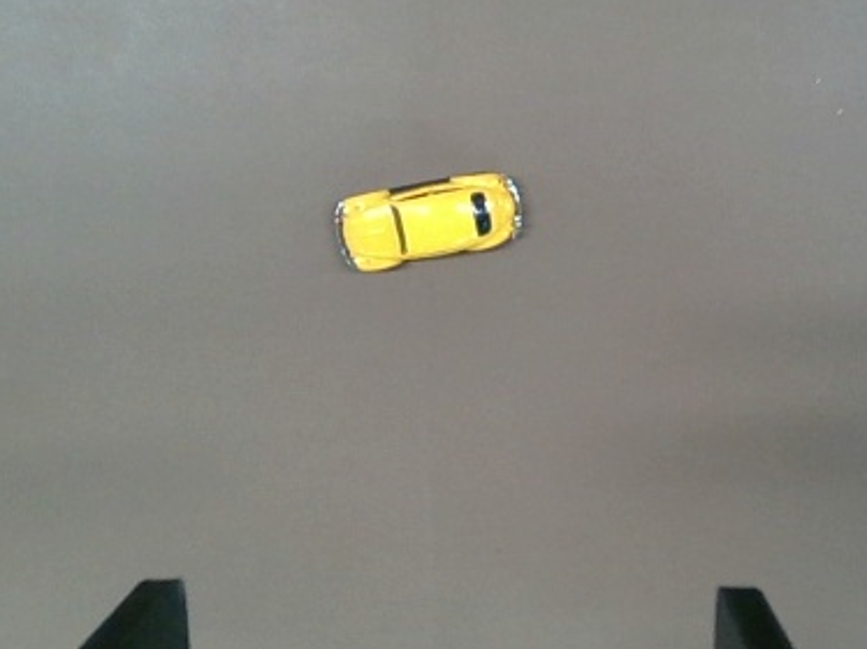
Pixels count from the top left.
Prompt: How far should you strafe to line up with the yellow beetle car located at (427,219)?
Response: Best guess: 1.5in left.

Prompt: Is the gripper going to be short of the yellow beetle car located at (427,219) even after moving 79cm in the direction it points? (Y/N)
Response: N.

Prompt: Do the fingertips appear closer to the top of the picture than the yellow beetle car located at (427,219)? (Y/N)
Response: N.

